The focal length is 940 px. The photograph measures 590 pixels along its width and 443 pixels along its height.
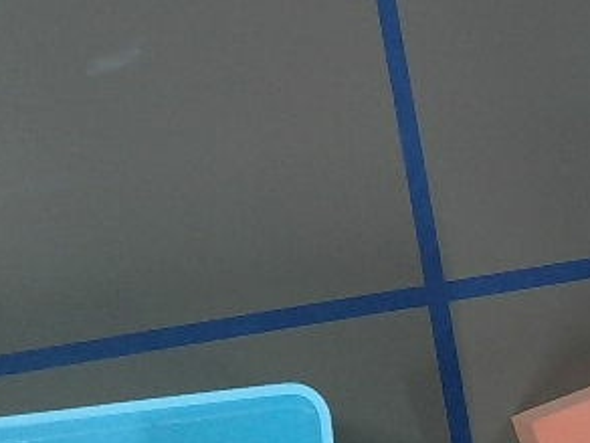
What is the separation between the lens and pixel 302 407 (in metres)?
0.431

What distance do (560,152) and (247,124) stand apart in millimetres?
158

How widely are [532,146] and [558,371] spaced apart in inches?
4.40

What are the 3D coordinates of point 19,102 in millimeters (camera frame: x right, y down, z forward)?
(-137, -60, 484)

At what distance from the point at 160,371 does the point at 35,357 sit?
0.199 feet

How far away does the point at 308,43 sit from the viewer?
479mm

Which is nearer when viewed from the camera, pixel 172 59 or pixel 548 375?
pixel 548 375

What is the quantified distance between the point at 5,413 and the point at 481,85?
282 mm

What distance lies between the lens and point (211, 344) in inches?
18.05

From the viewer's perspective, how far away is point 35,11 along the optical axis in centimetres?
49.1

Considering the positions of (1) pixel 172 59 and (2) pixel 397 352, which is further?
(1) pixel 172 59

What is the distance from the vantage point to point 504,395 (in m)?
0.444

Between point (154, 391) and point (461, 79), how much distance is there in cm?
21.6

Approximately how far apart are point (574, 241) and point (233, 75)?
190mm

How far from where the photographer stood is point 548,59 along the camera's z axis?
0.469 meters

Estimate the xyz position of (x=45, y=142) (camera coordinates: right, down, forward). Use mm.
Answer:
(-123, -39, 480)

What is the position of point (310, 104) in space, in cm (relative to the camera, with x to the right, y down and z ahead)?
(0.8, -5.9, 47.4)

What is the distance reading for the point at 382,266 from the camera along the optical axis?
45.8cm

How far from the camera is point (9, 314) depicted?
0.468 m

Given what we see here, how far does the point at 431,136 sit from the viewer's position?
0.467 meters
